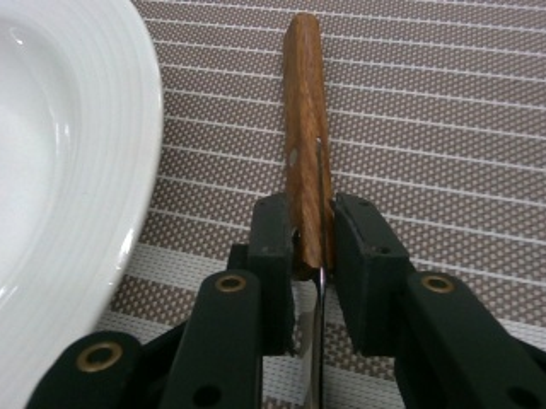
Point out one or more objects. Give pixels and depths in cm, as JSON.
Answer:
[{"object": "wooden-handled knife", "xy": [306, 128], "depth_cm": 10.5}, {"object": "plate", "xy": [46, 171], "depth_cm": 13.1}, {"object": "placemat", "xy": [464, 135], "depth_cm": 12.6}]

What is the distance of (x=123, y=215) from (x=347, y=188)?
7.0cm

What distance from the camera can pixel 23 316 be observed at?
8.9 centimetres

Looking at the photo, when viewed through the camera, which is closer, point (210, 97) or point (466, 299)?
point (466, 299)

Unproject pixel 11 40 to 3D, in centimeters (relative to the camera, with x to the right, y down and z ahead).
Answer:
(-9.9, -6.2, 14.1)

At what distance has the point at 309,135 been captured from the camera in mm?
103

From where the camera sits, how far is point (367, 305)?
7.2cm

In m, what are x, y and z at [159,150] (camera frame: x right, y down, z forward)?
(-0.029, -0.014, 0.096)

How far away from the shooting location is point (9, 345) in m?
0.086

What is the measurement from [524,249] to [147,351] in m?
0.107

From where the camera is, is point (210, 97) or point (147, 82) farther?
point (210, 97)

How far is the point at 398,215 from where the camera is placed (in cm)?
11.7

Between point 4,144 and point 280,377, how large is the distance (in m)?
0.131

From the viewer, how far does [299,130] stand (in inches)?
4.16

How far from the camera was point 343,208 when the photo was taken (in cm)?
8.9

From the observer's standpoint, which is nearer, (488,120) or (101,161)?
(101,161)

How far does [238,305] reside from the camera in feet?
0.205

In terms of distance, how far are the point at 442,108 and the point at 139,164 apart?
105mm
